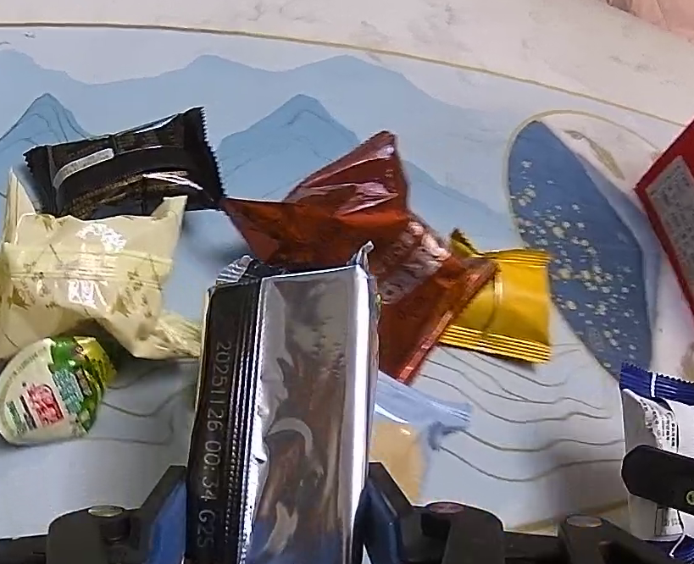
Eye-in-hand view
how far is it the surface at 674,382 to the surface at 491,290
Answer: About 90 millimeters.
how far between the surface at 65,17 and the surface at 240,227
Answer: About 189 millimeters apart.
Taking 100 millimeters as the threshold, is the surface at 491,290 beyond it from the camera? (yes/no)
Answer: yes
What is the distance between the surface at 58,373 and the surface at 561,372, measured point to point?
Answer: Roughly 224 millimeters in a straight line.
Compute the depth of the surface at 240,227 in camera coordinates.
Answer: Around 249 millimeters.
